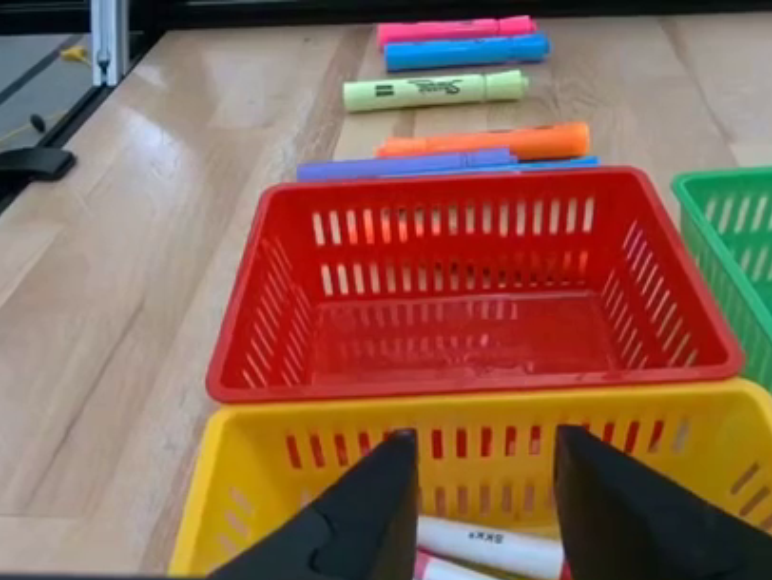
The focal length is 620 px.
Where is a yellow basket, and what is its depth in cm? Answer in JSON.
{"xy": [704, 428], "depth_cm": 17.3}
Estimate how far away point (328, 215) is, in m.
0.255
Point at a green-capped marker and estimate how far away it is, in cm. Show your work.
Location: (421, 92)
Opposite edges: (344, 97), (526, 84)
Apparent size = √((526 - 344)² + (97 - 84)²) = 182 px
Physical size ≈ 11.8 cm
Distance from the camera = focal length · physical size / apparent size = 620 · 11.8 / 182 = 40.2 cm
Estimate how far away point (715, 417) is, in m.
0.170
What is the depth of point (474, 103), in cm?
40.8
